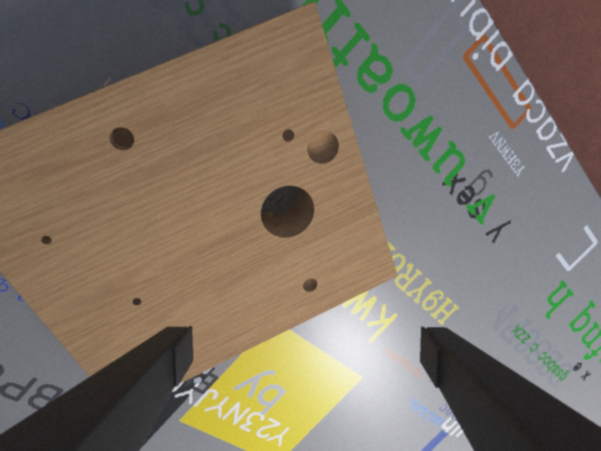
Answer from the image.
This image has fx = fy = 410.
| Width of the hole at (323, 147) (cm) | 2 cm |
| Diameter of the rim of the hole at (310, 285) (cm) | 1 cm |
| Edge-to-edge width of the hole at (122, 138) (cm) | 1 cm |
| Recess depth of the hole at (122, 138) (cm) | 1 cm |
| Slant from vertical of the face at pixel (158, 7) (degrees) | 90 deg |
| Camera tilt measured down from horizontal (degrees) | 63 deg |
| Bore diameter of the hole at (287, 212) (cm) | 3 cm |
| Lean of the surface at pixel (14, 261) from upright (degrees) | 90 deg |
